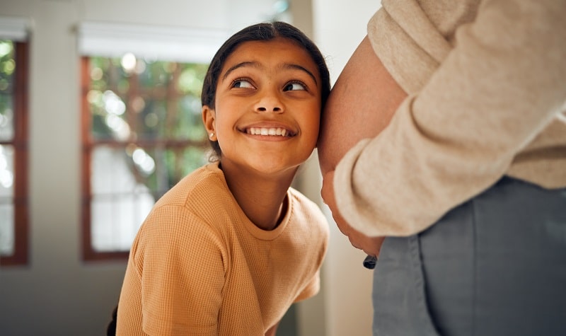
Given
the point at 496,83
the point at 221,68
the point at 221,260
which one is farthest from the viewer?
the point at 221,68

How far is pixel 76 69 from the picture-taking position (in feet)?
13.0

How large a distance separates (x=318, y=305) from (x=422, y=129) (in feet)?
8.91

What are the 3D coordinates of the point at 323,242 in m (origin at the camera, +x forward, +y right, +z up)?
(1.33, 0.12, -0.21)

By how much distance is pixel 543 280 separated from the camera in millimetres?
614

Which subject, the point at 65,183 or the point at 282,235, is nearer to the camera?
the point at 282,235

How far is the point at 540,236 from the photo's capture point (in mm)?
615

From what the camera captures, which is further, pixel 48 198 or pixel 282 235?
pixel 48 198

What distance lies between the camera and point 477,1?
73cm

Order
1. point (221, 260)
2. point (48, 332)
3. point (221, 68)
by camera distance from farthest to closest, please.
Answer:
1. point (48, 332)
2. point (221, 68)
3. point (221, 260)

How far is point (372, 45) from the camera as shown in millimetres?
830

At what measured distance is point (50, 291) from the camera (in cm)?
380

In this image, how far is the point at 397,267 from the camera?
2.34 feet

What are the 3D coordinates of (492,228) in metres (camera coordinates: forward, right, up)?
(0.63, 0.28, -0.08)

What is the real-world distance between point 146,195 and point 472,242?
3956mm

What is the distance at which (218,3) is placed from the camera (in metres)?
4.48

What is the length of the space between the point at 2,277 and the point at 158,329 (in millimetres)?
3602

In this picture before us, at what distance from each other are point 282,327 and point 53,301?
189 centimetres

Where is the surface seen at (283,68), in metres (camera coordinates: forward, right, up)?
(1.03, 0.00, 0.22)

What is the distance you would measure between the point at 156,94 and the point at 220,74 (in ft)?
11.1

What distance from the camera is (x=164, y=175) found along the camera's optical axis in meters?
4.28

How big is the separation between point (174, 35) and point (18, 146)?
1633mm

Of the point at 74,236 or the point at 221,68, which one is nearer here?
the point at 221,68
